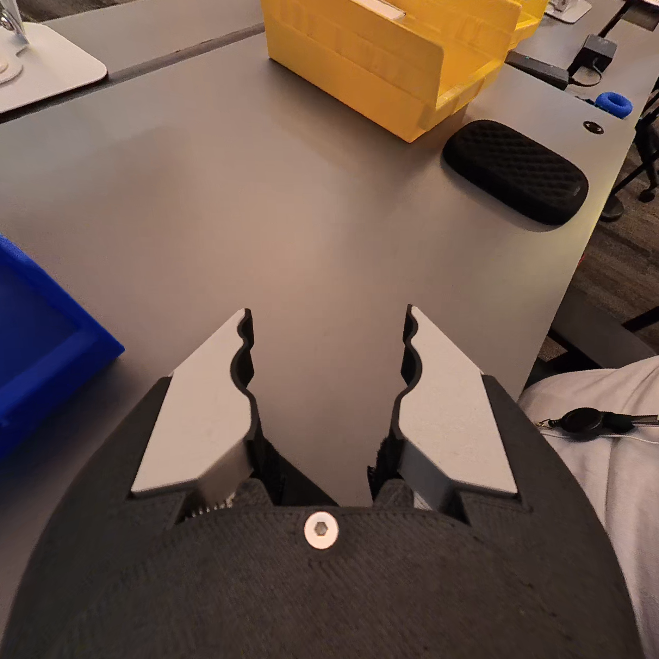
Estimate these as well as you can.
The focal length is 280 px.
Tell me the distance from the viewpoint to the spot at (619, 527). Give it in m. Close to 0.198 m.
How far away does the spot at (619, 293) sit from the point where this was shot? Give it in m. That's 1.300 m.
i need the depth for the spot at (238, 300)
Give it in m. Somewhere near 0.250 m.
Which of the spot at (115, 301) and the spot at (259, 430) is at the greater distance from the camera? I think the spot at (115, 301).
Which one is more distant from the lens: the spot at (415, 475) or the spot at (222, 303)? The farther one is the spot at (222, 303).
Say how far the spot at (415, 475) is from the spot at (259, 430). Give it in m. Straight line: 0.043 m.
